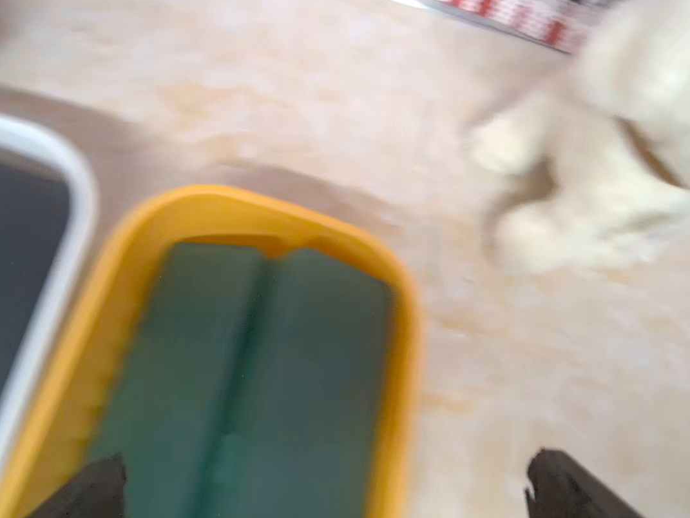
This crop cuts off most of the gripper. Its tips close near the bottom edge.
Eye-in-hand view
Question: After a 30 centimetres push forward along its pointing axis, is the end effector still shy of the yellow bin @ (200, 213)? True or false?
Answer: false

Question: The yellow bin is on the left or the right of the end effector? Answer in a sentence.
Answer: Aligning the TCP with the yellow bin requires a shift to the left.

